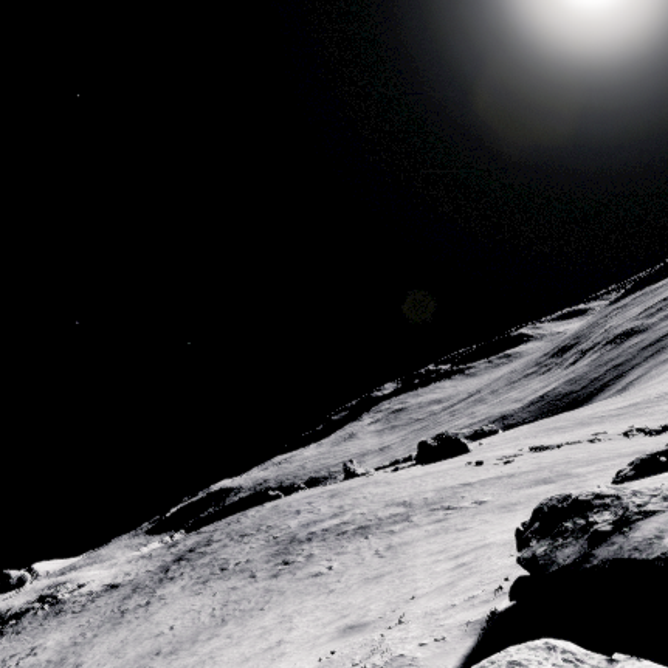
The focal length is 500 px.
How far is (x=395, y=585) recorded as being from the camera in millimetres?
8448

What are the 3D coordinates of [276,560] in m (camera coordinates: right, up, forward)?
(-2.64, -10.82, 22.31)

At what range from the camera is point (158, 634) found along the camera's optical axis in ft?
57.0

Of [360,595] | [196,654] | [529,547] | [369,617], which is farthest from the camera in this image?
[196,654]

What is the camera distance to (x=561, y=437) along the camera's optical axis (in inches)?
1537

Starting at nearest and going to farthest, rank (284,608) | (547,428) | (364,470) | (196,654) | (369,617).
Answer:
(369,617) → (196,654) → (284,608) → (547,428) → (364,470)

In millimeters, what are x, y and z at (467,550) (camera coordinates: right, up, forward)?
(2412, -3964, 8299)

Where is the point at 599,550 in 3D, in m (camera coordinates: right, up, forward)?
(1.52, -1.26, 2.58)

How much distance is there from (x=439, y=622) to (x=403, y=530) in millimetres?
13543

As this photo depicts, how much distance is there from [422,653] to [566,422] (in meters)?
54.7

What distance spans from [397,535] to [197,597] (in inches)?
439

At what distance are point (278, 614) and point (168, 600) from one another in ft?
54.5

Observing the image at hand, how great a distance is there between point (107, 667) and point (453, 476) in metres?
19.3

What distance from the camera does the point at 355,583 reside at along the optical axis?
441 inches

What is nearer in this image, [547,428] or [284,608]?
[284,608]

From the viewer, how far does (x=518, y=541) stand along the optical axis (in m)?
4.00

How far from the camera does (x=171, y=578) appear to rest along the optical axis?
113 ft

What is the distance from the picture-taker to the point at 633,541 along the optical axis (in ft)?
8.02

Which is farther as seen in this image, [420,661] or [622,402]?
[622,402]

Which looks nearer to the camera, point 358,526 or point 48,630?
point 358,526

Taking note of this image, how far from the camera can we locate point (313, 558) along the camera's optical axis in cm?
1876

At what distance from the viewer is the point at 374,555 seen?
1465cm

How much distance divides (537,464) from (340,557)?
11925 millimetres
